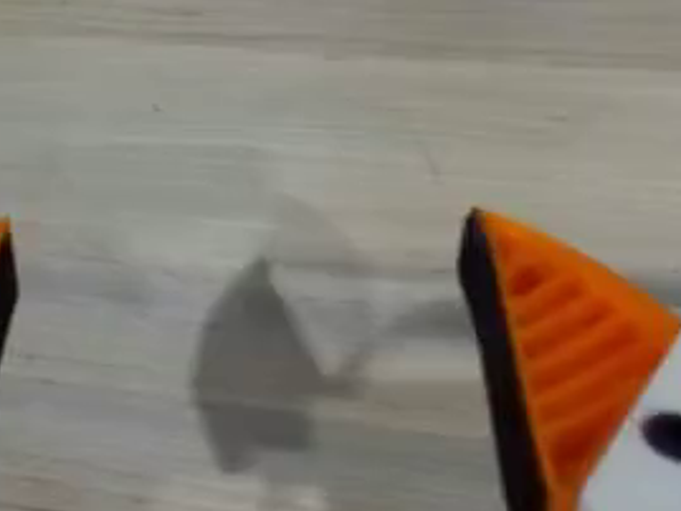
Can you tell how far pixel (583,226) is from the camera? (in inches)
~14.5 in
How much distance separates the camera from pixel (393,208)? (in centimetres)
~37.4 cm
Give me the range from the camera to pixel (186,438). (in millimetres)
~375 mm
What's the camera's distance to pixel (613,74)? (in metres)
~0.371 m
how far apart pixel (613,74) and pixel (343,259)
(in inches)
~5.0 in
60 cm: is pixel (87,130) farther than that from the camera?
No
